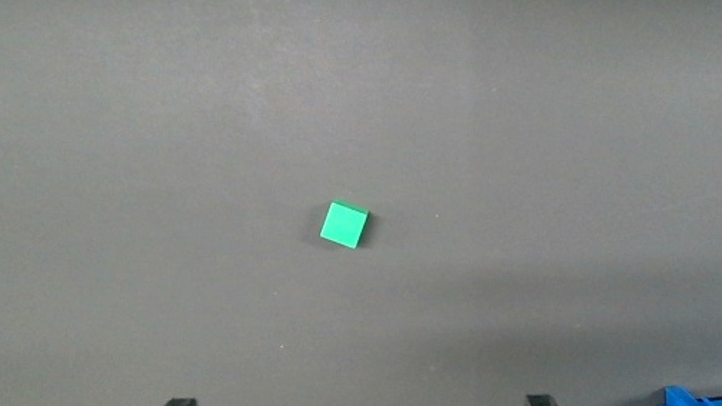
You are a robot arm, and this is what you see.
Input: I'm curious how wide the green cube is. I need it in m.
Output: 0.038 m
